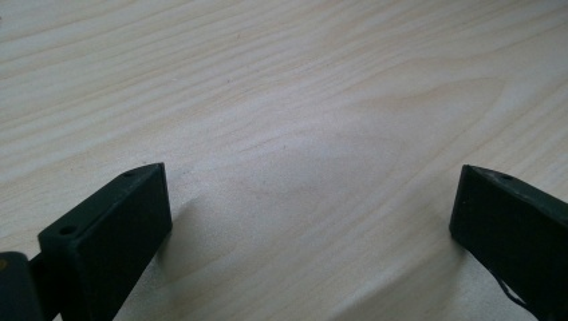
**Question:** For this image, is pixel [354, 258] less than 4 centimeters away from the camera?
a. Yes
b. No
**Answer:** b.

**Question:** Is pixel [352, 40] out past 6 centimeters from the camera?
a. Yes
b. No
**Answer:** a.

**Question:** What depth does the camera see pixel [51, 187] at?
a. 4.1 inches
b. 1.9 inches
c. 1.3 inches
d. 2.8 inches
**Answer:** a.

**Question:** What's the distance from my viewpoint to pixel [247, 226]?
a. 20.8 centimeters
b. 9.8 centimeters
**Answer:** b.

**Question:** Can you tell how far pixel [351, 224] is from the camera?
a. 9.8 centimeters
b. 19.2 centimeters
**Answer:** a.

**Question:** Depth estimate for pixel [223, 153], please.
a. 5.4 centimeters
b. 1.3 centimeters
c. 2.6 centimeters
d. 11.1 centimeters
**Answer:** d.

